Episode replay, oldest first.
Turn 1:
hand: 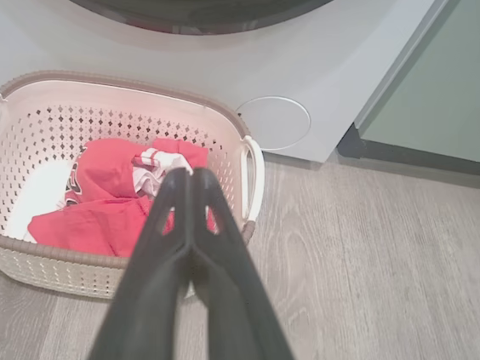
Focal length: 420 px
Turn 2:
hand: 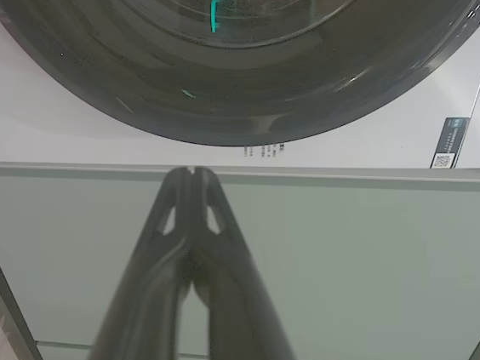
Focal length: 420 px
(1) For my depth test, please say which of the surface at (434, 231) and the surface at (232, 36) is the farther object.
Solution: The surface at (434, 231)
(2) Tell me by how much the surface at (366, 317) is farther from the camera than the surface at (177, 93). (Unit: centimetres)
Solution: About 29.1 cm
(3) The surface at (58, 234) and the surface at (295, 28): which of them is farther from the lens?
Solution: The surface at (58, 234)
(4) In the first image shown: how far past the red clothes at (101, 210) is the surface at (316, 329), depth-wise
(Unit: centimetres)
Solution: About 10.1 cm
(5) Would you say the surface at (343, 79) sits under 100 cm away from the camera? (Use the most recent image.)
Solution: Yes
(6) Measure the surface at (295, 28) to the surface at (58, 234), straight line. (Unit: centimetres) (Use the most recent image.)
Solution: About 46.5 cm
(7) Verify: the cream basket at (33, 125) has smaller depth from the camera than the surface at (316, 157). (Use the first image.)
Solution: Yes
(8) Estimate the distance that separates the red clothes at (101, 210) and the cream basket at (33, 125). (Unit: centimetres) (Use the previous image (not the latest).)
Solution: About 16.7 cm
